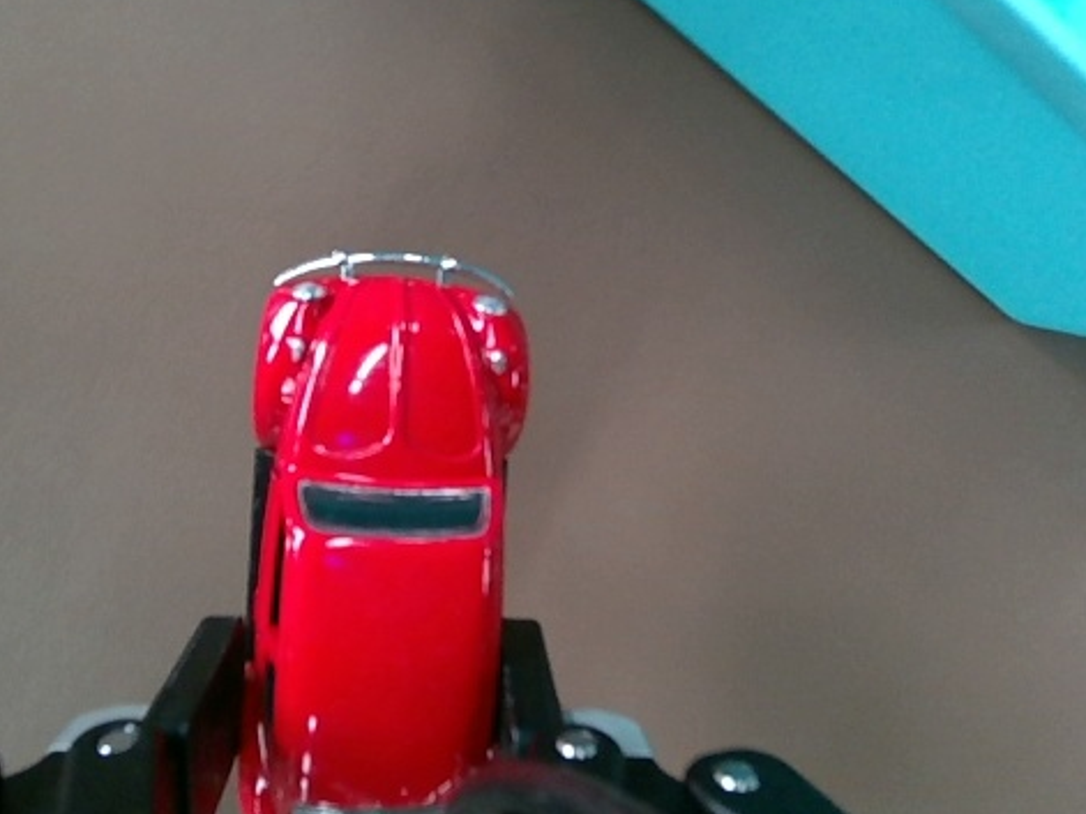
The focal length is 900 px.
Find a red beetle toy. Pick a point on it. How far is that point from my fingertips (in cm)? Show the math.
Where the fingertips would meet: pixel (373, 667), depth ≈ 16.4 cm
Red beetle toy: pixel (393, 356), depth ≈ 13.5 cm
Forward = object depth - fingertip depth = 13.5 - 16.4 = -2.9 cm
Right of the fingertips ≈ 0.5 cm
Down from the fingertips ≈ -5.8 cm
Straight-line distance = √(forward² + right² + down²) = √((-2.9)² + 0.5² + (-5.8)²) = 6.5 cm
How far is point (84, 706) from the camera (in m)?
0.227
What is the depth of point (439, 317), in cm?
13.7
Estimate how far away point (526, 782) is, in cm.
10.3
